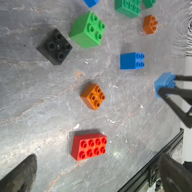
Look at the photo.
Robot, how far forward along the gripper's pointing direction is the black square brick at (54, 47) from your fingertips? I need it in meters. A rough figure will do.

0.10

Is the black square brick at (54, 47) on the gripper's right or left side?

left

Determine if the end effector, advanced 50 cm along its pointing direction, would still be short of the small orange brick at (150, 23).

no

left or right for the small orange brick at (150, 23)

right

